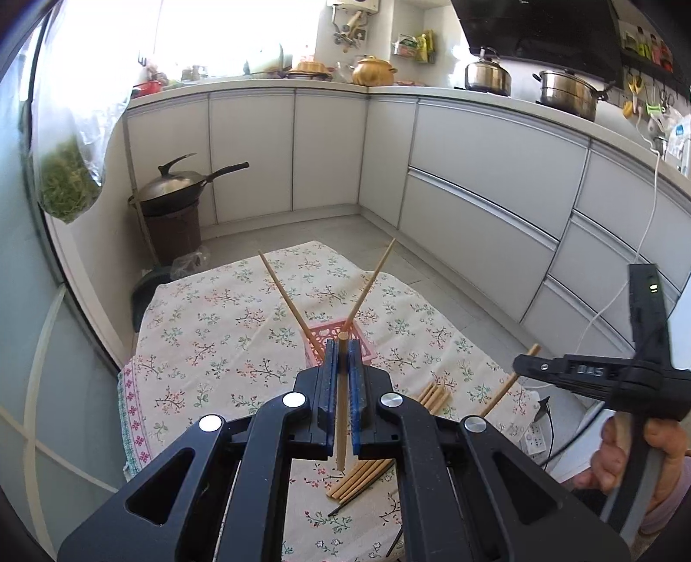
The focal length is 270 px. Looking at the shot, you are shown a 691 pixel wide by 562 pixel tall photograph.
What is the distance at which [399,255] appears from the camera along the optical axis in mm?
1277

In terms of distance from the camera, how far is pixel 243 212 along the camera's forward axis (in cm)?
126.6

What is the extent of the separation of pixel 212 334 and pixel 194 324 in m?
0.050

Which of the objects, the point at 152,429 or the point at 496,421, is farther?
the point at 496,421

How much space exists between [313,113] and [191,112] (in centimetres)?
58.8

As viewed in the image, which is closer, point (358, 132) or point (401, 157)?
point (401, 157)

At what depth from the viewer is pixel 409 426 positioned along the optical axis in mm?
67

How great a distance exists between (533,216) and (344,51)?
5.565 ft

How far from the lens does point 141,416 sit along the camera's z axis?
0.926 feet

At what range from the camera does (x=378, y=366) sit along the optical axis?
0.424 metres

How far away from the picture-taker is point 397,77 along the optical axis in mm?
1357

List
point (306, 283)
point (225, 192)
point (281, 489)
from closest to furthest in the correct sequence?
point (281, 489), point (306, 283), point (225, 192)

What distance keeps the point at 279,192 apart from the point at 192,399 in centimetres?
116.4

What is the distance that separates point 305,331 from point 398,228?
3.475 feet

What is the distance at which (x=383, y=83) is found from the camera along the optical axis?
1093 mm

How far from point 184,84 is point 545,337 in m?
2.151

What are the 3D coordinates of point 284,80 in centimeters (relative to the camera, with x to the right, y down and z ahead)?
(-28.0, -91.8, 95.1)

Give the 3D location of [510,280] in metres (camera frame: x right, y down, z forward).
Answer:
(0.566, -0.003, 0.793)

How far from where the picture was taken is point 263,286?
1.840ft

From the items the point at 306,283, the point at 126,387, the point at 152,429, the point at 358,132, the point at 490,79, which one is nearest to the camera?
the point at 152,429

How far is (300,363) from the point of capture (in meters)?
0.419

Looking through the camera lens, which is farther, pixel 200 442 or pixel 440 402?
pixel 440 402

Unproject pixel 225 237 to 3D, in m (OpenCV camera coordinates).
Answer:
(-0.629, -0.229, 1.291)
